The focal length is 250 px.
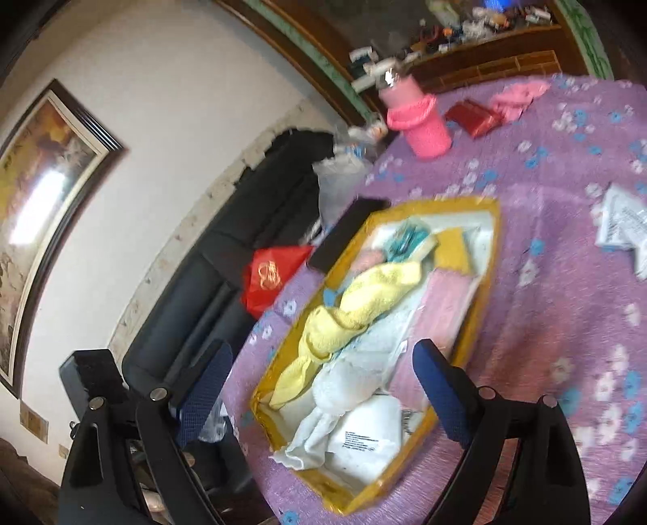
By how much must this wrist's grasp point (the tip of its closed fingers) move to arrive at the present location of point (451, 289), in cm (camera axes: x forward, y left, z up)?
(0.5, -7.5, 2.6)

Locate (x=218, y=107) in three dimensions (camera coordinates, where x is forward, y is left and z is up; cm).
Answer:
(116.1, 62.9, 99.3)

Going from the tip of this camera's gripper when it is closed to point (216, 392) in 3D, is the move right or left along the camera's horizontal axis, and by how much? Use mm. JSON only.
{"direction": "left", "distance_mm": 43}

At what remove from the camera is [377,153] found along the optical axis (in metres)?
1.055

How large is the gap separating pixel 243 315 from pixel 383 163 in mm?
842

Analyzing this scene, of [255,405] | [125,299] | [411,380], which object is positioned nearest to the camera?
[411,380]

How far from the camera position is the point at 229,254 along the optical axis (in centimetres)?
107.5

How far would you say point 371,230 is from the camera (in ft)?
1.092

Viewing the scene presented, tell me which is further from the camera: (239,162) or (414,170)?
(239,162)

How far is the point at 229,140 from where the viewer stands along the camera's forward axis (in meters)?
1.242

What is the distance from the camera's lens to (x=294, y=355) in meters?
0.275

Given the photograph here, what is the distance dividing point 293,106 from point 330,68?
1.256 ft

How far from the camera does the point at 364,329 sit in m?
0.219

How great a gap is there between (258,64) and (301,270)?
1.675 metres

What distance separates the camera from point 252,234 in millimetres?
1142

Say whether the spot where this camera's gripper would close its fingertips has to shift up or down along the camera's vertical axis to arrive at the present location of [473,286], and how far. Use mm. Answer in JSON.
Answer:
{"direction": "up", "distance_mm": 28}

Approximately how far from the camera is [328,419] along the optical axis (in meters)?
0.182

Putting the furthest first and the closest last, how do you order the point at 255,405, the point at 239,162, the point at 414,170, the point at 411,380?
the point at 239,162
the point at 414,170
the point at 255,405
the point at 411,380

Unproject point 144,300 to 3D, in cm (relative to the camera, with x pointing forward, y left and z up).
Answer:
(107.3, 95.1, -15.2)

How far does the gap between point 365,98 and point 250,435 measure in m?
1.558

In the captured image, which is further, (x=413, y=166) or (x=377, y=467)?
(x=413, y=166)

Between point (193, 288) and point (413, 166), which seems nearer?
point (413, 166)

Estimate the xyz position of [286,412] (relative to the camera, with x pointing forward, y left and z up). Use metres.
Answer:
(0.249, 0.041, -0.160)

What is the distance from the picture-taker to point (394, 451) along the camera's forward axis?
15.3cm

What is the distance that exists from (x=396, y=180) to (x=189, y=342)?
1.077m

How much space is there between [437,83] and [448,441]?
4.193 feet

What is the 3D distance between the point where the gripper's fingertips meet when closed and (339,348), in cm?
10.6
